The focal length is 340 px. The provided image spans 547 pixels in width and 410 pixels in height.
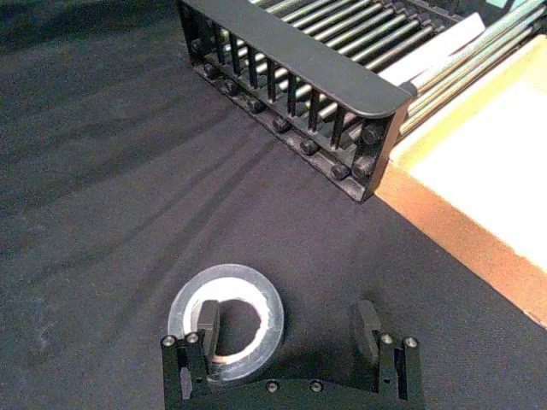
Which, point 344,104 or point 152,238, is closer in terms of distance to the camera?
point 344,104

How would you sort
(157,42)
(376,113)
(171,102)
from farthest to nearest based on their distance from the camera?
(157,42)
(171,102)
(376,113)

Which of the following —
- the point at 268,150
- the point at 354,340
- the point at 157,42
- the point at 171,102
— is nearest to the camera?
the point at 354,340

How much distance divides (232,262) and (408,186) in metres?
0.120

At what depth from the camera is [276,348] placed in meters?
0.164

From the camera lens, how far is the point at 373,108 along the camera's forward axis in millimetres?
162

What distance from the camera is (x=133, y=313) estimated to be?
0.199 metres

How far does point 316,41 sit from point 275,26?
0.030m

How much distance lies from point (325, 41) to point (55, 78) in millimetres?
269

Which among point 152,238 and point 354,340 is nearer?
point 354,340

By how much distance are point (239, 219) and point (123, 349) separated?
0.342 ft

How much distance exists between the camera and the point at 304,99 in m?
0.289

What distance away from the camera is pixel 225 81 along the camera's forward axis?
303 millimetres

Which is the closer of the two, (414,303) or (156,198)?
(414,303)

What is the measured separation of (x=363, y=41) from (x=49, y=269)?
32.6 cm

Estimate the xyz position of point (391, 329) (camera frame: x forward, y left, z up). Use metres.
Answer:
(0.189, -0.066, -0.067)

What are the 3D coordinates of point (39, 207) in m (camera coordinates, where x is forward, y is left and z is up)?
(0.244, 0.172, 0.002)

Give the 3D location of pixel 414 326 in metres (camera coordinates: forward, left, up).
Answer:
(0.190, -0.078, -0.066)

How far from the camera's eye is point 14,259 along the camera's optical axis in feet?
0.726

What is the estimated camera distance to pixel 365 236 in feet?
0.728

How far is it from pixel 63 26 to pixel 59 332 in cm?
35.9

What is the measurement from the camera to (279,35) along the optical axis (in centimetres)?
20.0

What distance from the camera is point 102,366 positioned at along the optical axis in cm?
18.3
